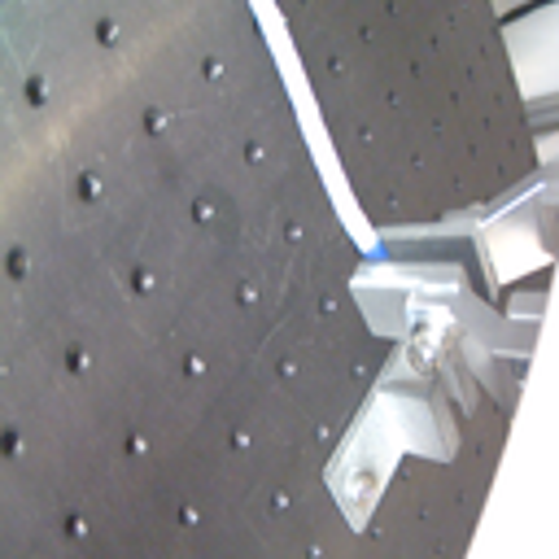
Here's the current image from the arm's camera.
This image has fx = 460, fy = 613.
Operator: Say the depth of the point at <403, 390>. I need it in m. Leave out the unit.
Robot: 0.169
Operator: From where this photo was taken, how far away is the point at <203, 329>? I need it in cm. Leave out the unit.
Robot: 13.5
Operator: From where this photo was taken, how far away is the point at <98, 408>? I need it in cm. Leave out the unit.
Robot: 11.6
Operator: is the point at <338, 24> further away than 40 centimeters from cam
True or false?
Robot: False
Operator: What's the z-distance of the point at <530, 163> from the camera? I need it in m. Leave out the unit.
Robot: 0.281
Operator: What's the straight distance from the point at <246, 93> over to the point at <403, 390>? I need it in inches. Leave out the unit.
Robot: 3.9
